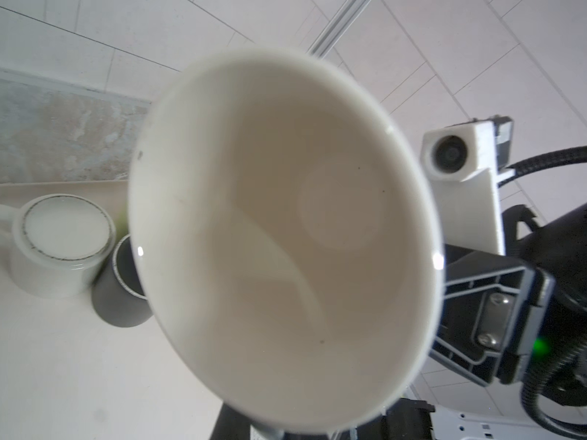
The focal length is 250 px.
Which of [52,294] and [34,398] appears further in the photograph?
[52,294]

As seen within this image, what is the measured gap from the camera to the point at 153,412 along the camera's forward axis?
0.855 ft

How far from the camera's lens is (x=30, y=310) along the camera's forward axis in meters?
0.23

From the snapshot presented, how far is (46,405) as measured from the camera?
20.1 centimetres

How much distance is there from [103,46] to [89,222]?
1.148 ft

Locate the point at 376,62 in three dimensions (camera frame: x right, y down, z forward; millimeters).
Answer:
(205, -370, 674)

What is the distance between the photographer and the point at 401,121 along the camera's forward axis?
0.67m

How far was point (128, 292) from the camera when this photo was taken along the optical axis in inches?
8.70

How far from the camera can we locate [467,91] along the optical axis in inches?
23.65

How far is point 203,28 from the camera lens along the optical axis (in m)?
0.49

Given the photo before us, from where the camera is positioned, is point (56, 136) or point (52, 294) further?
point (56, 136)

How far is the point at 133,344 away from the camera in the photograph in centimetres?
27.8

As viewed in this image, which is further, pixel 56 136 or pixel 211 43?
pixel 211 43

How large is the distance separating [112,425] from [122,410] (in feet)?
0.05

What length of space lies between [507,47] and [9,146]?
86.9 cm

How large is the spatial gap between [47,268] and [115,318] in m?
0.09

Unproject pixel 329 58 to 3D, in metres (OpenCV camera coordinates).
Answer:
(0.094, -0.417, 0.726)

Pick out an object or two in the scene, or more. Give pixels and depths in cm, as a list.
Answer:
- white mug (58, 244): 20.8 cm
